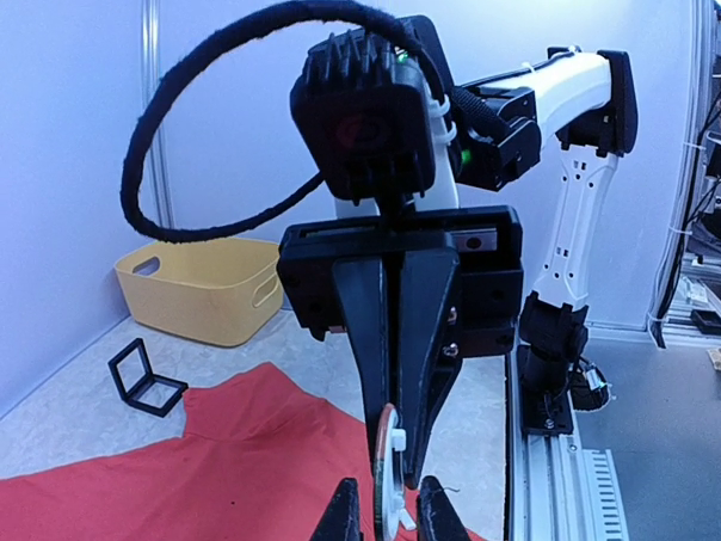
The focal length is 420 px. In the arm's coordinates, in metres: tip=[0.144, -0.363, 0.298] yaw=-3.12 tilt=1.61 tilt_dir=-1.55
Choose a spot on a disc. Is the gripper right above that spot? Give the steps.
Disc: at (390, 438)
Spot straight below the gripper: (387, 529)
Error right in the picture ≈ 0.001 m
Error up in the picture ≈ 0.021 m
Picture right, in the arm's axes = (cos(yaw), sin(yaw)) = (cos(-3.12), sin(-3.12)) = (-1.000, -0.022)
Picture up, in the arm's axes = (-sin(yaw), cos(yaw)) = (0.022, -1.000)
Move = error right * picture right + error up * picture up = 0.001 * (-1.000, -0.022) + 0.021 * (0.022, -1.000) = (-0.001, -0.021) m
New position = tip + move = (0.144, -0.363) + (-0.001, -0.021) = (0.143, -0.384) m
Distance to move = sqrt((-0.001)^2 + (-0.021)^2) = 0.021 m
Lined up (within 0.02 m)? 0.021 >= 0.02, so no
